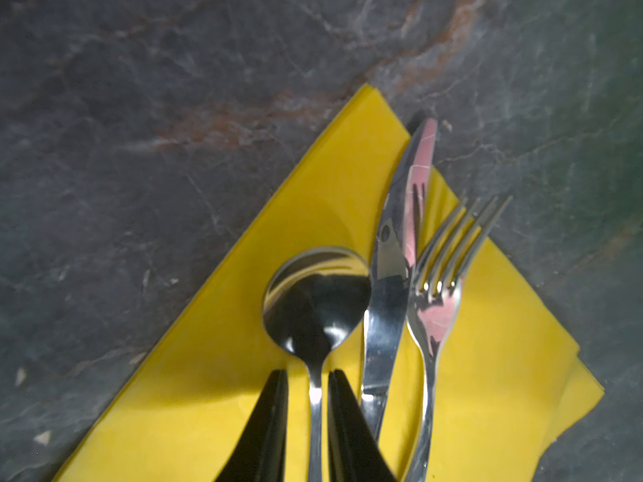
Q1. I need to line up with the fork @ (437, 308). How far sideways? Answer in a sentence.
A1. The left-right offset of the fork @ (437, 308) with respect to the end effector is 5.1 cm right.

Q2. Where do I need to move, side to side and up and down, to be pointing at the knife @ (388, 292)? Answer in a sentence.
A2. Lining the jaws up with the knife @ (388, 292) requires a translation of 3.1 cm right and 2.8 cm up.

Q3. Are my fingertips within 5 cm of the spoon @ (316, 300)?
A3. Yes.

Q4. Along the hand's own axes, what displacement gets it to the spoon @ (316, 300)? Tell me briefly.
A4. It's 0.5 cm right, 3.2 cm up and 0.6 cm forward.

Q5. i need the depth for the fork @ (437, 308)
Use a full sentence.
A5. The camera's distance to the fork @ (437, 308) comes out to 10.1 cm.

